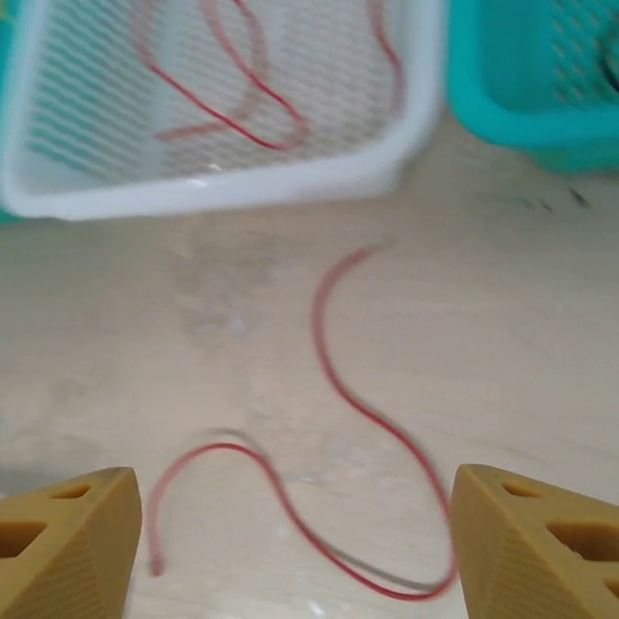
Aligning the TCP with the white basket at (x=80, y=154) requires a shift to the left.
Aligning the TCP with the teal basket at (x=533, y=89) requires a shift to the right.
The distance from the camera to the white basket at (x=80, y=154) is thirty-five centimetres.
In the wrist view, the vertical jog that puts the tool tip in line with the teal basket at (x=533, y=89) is five centimetres up.
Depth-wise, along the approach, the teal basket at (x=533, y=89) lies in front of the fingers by twenty-five centimetres.
